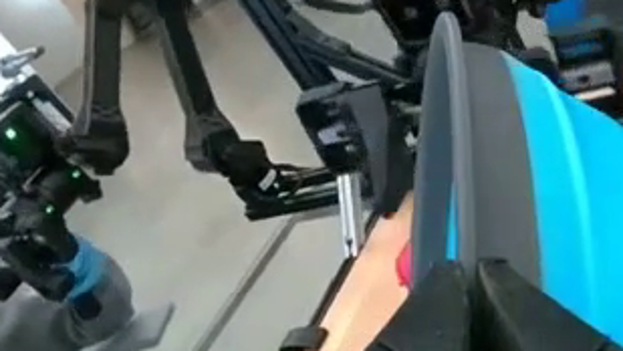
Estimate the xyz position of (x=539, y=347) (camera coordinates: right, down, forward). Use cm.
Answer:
(2.5, 1.9, 7.0)

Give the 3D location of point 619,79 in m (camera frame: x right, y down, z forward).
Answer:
(0.277, -0.086, 0.555)

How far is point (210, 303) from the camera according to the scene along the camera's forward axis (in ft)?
10.179

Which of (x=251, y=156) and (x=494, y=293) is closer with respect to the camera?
(x=494, y=293)

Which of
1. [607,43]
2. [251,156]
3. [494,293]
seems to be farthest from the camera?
[251,156]

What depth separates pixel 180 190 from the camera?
430.0cm

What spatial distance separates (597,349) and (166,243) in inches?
154.07

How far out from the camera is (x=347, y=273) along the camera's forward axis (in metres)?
0.818

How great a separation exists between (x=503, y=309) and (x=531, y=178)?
1.71 inches

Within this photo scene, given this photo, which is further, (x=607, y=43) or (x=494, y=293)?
(x=607, y=43)

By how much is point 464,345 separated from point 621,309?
0.173 ft

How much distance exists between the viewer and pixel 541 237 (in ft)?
0.365

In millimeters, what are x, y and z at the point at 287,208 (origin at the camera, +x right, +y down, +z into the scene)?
(-35, 55, 1090)

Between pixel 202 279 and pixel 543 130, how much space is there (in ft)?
10.939

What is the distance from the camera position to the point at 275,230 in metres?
3.416

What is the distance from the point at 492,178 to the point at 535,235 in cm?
1.3

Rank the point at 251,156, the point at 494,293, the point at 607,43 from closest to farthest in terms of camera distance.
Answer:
the point at 494,293
the point at 607,43
the point at 251,156

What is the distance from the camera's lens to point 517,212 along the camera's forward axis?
0.113 metres

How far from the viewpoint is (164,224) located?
4046mm

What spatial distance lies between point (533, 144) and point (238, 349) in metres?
2.793

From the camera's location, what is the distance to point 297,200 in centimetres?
107.0

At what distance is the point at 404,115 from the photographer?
0.783 metres
